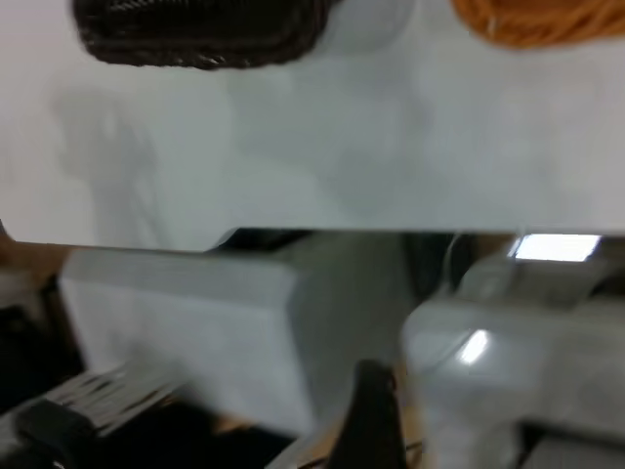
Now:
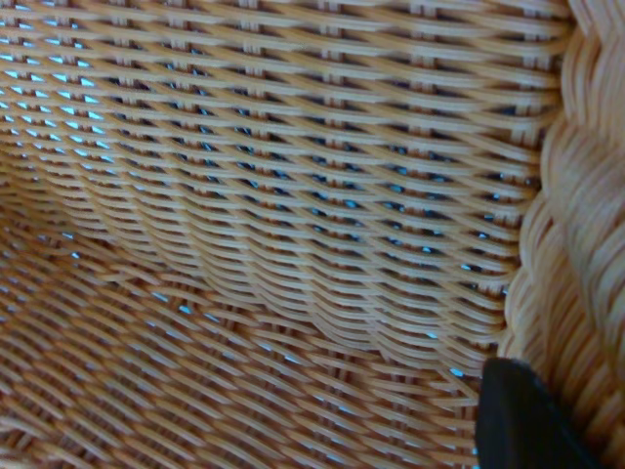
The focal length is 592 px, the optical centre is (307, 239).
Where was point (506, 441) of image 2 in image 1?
on the gripper
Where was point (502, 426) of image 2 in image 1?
on the gripper
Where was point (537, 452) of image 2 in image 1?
on the gripper
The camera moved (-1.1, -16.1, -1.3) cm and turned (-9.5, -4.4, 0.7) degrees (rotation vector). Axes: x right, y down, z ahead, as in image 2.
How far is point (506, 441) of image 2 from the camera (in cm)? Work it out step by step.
In image 1: it moves with the camera, so can't triangulate
Depth ≈ 9.4 cm
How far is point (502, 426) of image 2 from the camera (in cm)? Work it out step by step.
In image 1: it moves with the camera, so can't triangulate
Depth ≈ 9.9 cm
